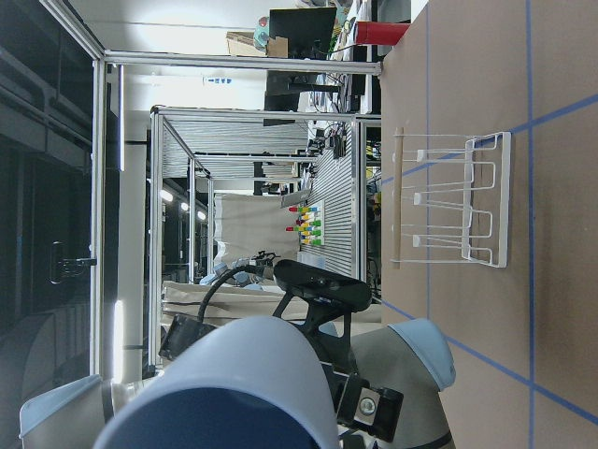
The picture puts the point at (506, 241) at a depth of 0.72 metres.
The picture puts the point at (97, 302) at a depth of 1.41 metres.
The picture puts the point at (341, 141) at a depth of 2.26 metres.
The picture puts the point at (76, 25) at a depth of 1.29 metres.
